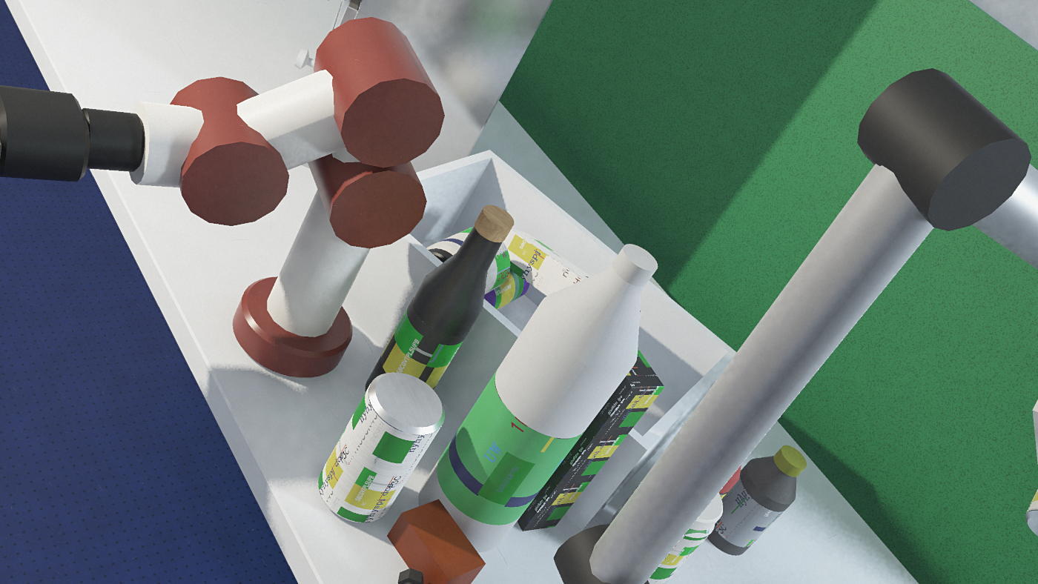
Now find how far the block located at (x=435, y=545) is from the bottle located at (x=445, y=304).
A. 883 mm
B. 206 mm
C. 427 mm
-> B
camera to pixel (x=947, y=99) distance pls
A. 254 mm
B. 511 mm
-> B
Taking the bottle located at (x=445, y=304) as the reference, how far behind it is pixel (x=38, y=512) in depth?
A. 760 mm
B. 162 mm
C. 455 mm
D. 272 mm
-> A
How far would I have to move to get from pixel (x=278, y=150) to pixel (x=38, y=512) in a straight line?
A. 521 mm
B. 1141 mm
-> B
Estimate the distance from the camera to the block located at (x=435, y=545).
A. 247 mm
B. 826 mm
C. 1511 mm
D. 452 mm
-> B
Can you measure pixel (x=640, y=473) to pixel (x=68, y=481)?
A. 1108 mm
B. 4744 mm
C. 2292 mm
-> A
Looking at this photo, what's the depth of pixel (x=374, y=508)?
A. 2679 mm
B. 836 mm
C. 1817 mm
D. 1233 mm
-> B
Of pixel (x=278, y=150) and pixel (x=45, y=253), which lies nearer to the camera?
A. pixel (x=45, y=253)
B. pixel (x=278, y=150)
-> B
